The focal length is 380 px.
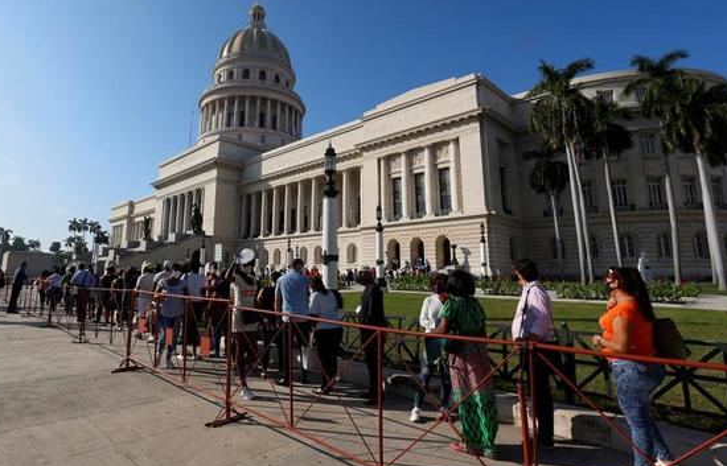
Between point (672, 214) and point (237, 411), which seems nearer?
point (237, 411)

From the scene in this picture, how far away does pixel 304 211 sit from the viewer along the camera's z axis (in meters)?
54.0

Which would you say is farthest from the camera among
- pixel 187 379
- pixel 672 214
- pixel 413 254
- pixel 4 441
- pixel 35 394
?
pixel 413 254

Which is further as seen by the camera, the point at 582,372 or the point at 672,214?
the point at 672,214

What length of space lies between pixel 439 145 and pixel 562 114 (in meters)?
11.9

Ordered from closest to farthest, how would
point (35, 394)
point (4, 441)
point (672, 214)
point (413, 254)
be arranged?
1. point (4, 441)
2. point (35, 394)
3. point (672, 214)
4. point (413, 254)

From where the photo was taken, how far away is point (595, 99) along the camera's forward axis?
30.9 meters

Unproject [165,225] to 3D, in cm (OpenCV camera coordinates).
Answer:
(-3395, -137, 6440)

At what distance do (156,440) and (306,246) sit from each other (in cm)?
4690

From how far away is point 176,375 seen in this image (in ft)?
22.9

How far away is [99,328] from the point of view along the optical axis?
12475mm

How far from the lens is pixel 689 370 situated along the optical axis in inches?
197

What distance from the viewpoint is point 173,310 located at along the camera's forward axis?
7565 mm

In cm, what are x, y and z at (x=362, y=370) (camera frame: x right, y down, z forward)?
(-2, 253, 702)

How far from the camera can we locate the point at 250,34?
74.1m

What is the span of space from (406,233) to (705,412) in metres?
34.6

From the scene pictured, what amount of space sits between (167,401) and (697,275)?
4391 cm

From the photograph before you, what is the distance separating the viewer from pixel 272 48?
74446 mm

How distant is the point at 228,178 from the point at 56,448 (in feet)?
190

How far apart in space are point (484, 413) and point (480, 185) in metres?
32.6

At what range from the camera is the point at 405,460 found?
13.1 feet

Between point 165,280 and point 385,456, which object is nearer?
point 385,456

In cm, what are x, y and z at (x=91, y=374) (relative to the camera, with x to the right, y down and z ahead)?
(-501, 260, 685)
